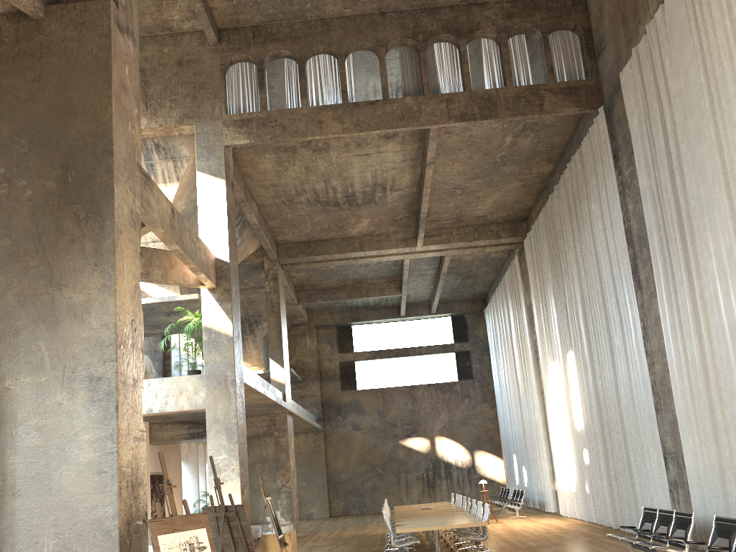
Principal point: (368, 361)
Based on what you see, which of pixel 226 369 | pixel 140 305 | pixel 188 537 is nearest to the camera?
pixel 188 537

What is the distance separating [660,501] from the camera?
1176 centimetres

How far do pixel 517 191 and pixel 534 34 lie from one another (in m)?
5.04

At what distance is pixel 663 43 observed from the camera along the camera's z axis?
1003cm

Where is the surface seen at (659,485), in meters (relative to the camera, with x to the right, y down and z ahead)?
(5.43, 2.31, 11.77)

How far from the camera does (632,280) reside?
39.8 ft

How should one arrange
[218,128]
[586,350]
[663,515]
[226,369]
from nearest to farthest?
[663,515] < [226,369] < [218,128] < [586,350]

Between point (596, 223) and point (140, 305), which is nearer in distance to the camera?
point (140, 305)

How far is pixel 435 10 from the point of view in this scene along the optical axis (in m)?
13.7

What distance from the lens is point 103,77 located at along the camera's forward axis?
5.97 m

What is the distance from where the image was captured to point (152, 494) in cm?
1963

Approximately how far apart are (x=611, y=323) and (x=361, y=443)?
16.9 meters

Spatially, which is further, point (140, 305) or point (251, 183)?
point (251, 183)

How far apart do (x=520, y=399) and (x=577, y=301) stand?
808 cm

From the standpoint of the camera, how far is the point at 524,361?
2180 cm

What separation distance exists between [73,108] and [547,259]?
14.3 metres

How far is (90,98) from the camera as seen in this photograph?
19.5 ft

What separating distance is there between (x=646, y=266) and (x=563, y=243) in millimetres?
4526

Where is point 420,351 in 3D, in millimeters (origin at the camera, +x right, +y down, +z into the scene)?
(2460, -480, 29409)

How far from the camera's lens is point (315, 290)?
84.9ft

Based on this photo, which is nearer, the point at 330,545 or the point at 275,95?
the point at 330,545

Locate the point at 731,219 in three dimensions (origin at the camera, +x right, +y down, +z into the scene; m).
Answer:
(4.92, -1.92, 8.55)

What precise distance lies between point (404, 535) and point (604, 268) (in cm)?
707
